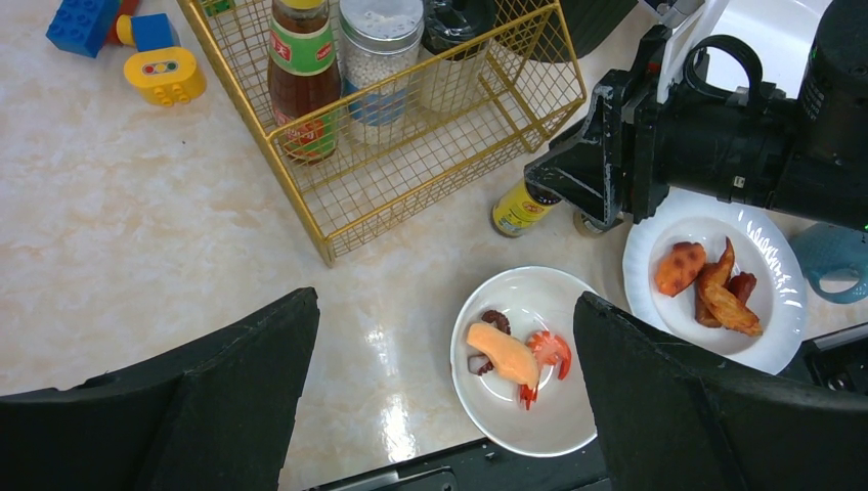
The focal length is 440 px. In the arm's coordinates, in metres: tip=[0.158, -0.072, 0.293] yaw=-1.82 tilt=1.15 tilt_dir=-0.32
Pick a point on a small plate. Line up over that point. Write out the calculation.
Small plate: pixel (694, 219)
Spot straight below the gripper: (393, 345)
Gap right in the picture ≈ 0.318 m
Gap up in the picture ≈ 0.136 m
Picture right, in the arm's axes = (cos(yaw), sin(yaw)) = (cos(-1.82), sin(-1.82)) = (-0.247, -0.969)
Picture up, in the arm's axes = (-sin(yaw), cos(yaw)) = (0.969, -0.247)
Move = gap right × picture right + gap up × picture up = 0.318 × (-0.247, -0.969) + 0.136 × (0.969, -0.247) = (0.053, -0.342) m
New position = tip + move = (0.158, -0.072) + (0.053, -0.342) = (0.211, -0.414) m
Distance to move = √(0.053² + (-0.342)²) = 0.346 m
Already lined up (within 0.02 m)? 0.346 ≥ 0.02, so no
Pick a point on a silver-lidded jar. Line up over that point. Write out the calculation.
Silver-lidded jar: pixel (381, 23)
Spot straight below the gripper: (393, 345)
Gap right in the picture ≈ -0.026 m
Gap up in the picture ≈ 0.194 m
Picture right, in the arm's axes = (cos(yaw), sin(yaw)) = (cos(-1.82), sin(-1.82)) = (-0.247, -0.969)
Picture up, in the arm's axes = (-sin(yaw), cos(yaw)) = (0.969, -0.247)
Move = gap right × picture right + gap up × picture up = -0.026 × (-0.247, -0.969) + 0.194 × (0.969, -0.247) = (0.194, -0.023) m
New position = tip + move = (0.158, -0.072) + (0.194, -0.023) = (0.352, -0.095) m
Distance to move = √(0.194² + (-0.023)²) = 0.195 m
Already lined up (within 0.02 m)? 0.195 ≥ 0.02, so no
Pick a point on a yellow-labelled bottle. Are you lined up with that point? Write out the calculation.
Yellow-labelled bottle: pixel (525, 204)
Spot straight below the gripper: (393, 345)
Gap right in the picture ≈ 0.108 m
Gap up in the picture ≈ 0.120 m
Picture right, in the arm's axes = (cos(yaw), sin(yaw)) = (cos(-1.82), sin(-1.82)) = (-0.247, -0.969)
Picture up, in the arm's axes = (-sin(yaw), cos(yaw)) = (0.969, -0.247)
Move = gap right × picture right + gap up × picture up = 0.108 × (-0.247, -0.969) + 0.120 × (0.969, -0.247) = (0.090, -0.134) m
New position = tip + move = (0.158, -0.072) + (0.090, -0.134) = (0.248, -0.206) m
Distance to move = √(0.090² + (-0.134)²) = 0.161 m
Lined up (within 0.02 m)? 0.161 ≥ 0.02, so no
